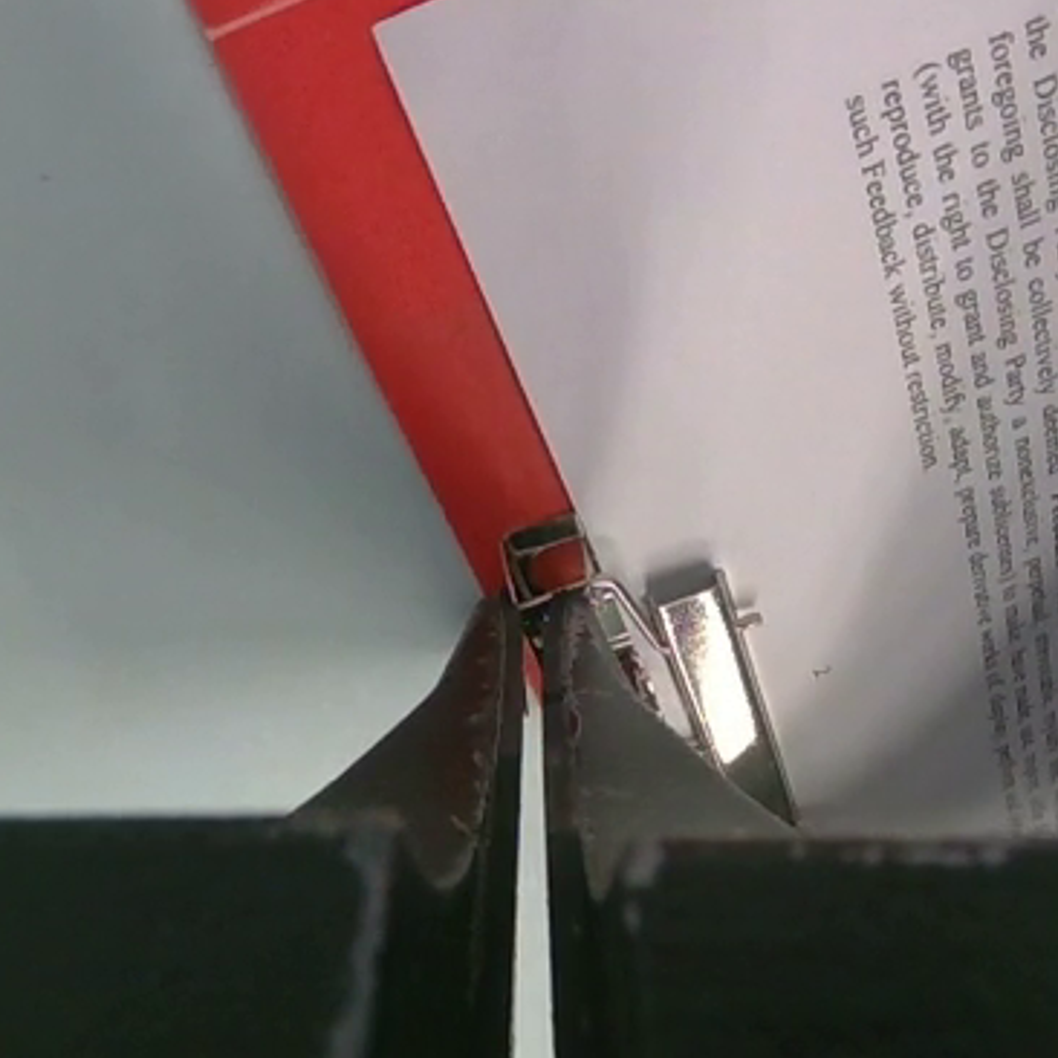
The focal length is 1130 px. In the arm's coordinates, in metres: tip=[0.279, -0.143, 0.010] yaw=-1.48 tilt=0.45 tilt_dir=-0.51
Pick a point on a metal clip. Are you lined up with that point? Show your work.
Metal clip: at (724, 700)
Where the gripper would land: (526, 607)
Gap right in the picture: about 0.029 m
Gap up in the picture: about -0.020 m
Picture right, in the arm's axes = (cos(yaw), sin(yaw)) = (cos(-1.48), sin(-1.48)) = (0.091, -0.996)
Picture up, in the arm's axes = (-sin(yaw), cos(yaw)) = (0.996, 0.091)
Move = gap right * picture right + gap up * picture up = 0.029 * (0.091, -0.996) + (-0.020) * (0.996, 0.091) = (-0.017, -0.031) m
New position = tip + move = (0.279, -0.143) + (-0.017, -0.031) = (0.262, -0.174) m
Length of the move = sqrt((-0.017)^2 + (-0.031)^2) = 0.035 m
Lined up (within 0.02 m)? 0.035 >= 0.02, so no
